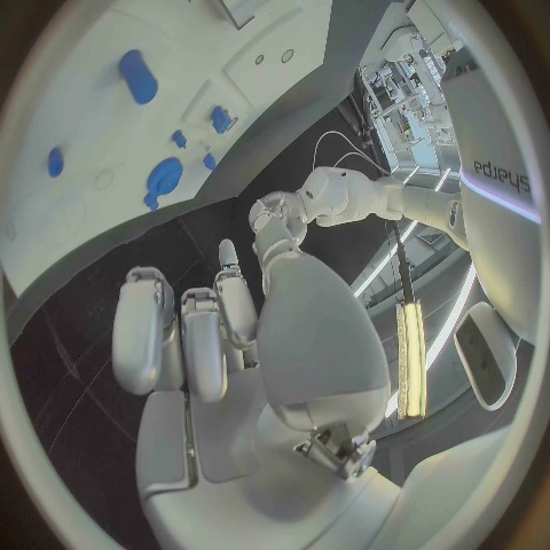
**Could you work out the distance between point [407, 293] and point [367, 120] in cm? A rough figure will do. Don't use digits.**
sixty-four centimetres

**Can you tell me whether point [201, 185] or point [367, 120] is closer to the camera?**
point [201, 185]

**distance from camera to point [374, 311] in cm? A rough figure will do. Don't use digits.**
two hundred sixty-seven centimetres

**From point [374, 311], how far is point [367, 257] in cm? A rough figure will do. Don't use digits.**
one hundred ninety-seven centimetres

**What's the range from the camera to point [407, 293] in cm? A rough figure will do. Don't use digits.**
fifty-three centimetres

